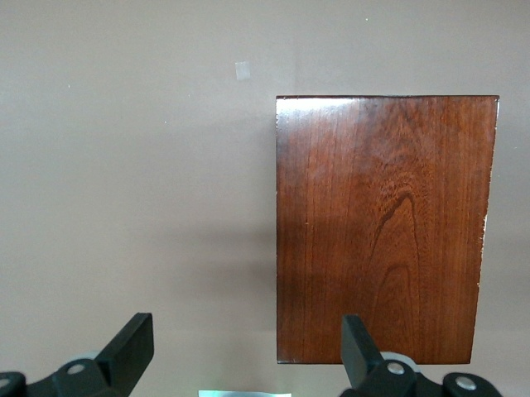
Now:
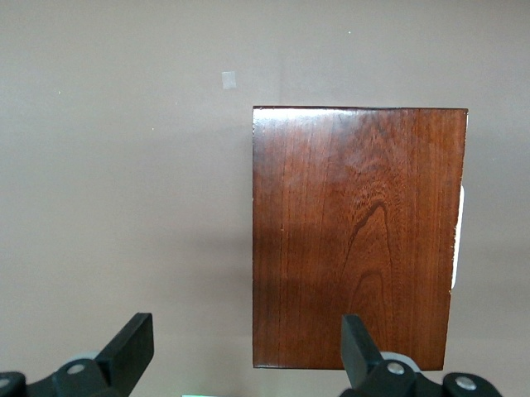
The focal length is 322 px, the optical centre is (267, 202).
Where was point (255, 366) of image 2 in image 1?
[279, 362]
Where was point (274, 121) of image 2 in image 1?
[298, 111]
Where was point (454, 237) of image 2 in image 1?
[483, 229]
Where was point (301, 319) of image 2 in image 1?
[326, 314]
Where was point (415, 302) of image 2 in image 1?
[442, 295]
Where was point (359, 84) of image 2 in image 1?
[377, 73]
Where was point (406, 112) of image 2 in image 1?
[434, 99]
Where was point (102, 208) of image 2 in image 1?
[115, 204]
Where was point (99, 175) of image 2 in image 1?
[112, 171]
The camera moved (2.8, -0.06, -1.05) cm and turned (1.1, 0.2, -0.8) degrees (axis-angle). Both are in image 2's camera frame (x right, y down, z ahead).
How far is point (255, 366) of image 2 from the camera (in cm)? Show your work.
In image 1: (279, 362)
Lens distortion: small
Corrected for the turn = (279, 362) rotated by (-1.1, -0.2, 0.8) degrees = (276, 370)
Shift in x = 276 − 255 = 21 px
Pixels from centre = 276 − 267 = 9 px
Depth = (focal length × move right − pixels from centre × move ahead) ÷ shift = (322 × 2.8 − 9 × (-1.05)) ÷ 21 = (901.6 − (-9.45)) ÷ 21 = 911.05 ÷ 21 = 43.4 cm
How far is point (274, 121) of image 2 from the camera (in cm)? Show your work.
In image 1: (298, 111)
Lens distortion: small
Corrected for the turn = (298, 111) rotated by (-1.1, -0.2, 0.8) degrees = (298, 118)
Shift in x = 298 − 274 = 24 px
Pixels from centre = 298 − 267 = 31 px
Depth = (focal length × move right − pixels from centre × move ahead) ÷ shift = (322 × 2.8 − 31 × (-1.05)) ÷ 24 = (901.6 − (-32.55)) ÷ 24 = 934.15 ÷ 24 = 38.9 cm
